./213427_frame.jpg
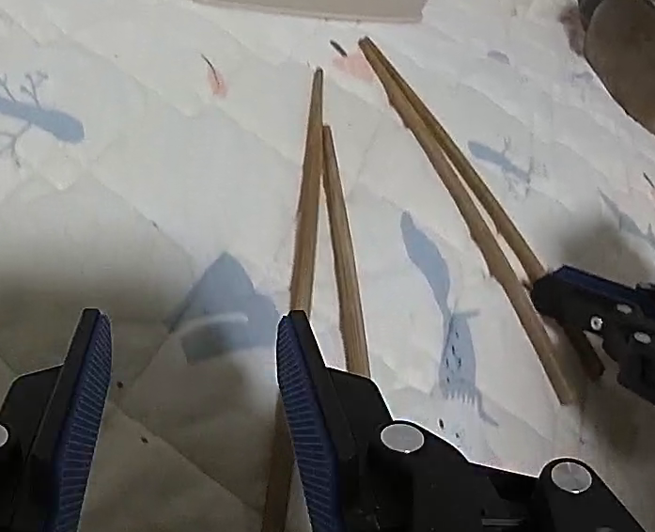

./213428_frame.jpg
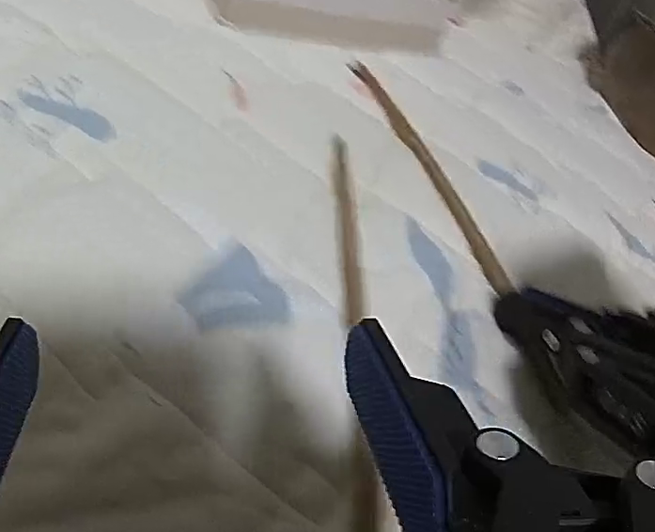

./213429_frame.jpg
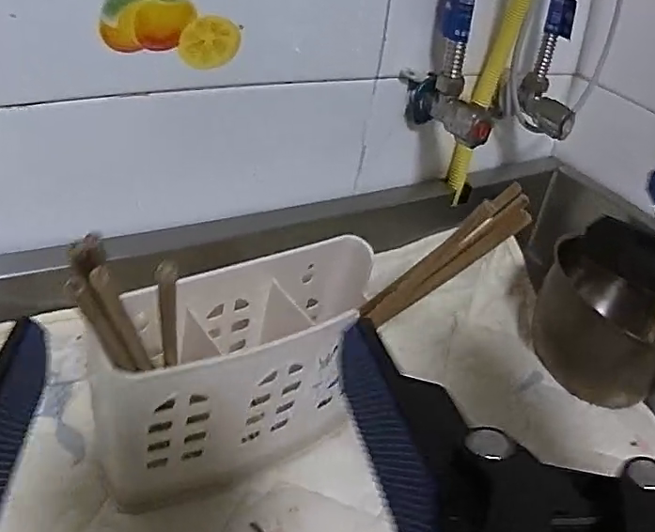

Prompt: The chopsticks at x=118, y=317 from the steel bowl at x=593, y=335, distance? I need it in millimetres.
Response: about 413 mm

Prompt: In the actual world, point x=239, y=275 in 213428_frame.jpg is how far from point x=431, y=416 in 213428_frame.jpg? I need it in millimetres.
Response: about 137 mm

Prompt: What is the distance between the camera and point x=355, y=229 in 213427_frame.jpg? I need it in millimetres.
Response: about 248 mm

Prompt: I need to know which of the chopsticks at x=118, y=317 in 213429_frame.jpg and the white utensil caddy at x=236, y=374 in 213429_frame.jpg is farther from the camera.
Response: the white utensil caddy

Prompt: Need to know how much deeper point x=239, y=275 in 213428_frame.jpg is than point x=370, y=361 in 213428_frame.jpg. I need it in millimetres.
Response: about 107 mm

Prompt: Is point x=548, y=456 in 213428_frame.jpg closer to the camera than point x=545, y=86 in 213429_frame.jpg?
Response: yes

